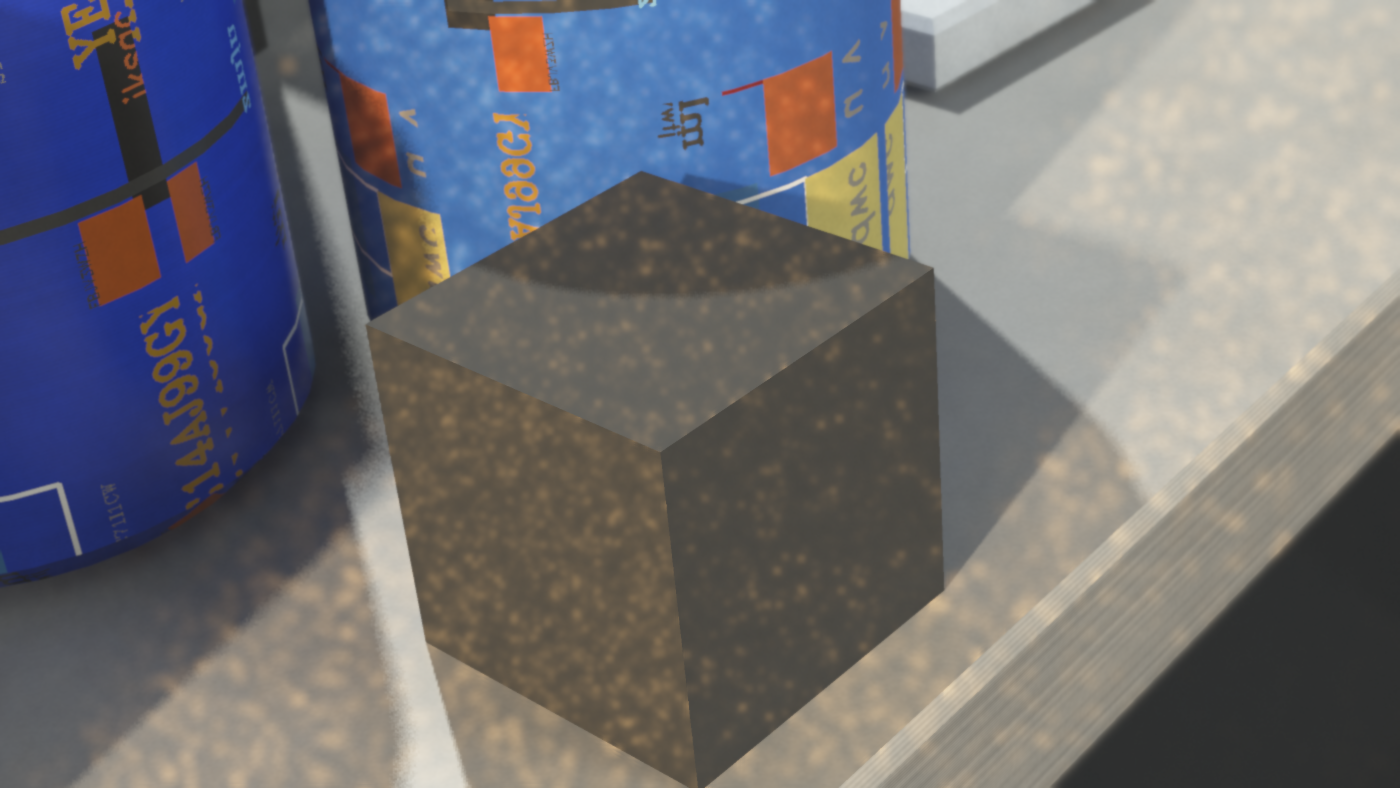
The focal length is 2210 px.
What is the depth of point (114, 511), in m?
0.279
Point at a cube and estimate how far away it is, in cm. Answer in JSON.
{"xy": [668, 465], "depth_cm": 21.9}
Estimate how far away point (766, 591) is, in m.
0.239
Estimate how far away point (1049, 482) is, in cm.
28.5
